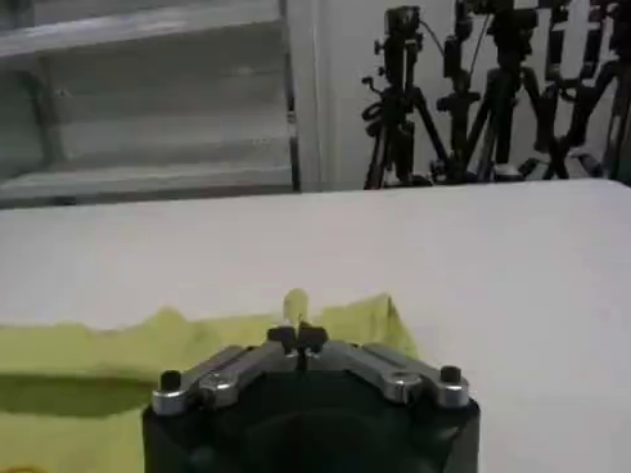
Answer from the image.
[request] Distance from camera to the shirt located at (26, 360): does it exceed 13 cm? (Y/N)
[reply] Y.
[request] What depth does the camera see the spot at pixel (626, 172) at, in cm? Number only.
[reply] 106.8
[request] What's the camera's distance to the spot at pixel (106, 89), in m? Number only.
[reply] 1.365
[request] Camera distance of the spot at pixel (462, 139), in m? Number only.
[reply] 1.097
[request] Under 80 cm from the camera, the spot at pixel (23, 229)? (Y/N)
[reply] Y.
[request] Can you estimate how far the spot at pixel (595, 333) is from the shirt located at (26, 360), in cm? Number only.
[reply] 38.3
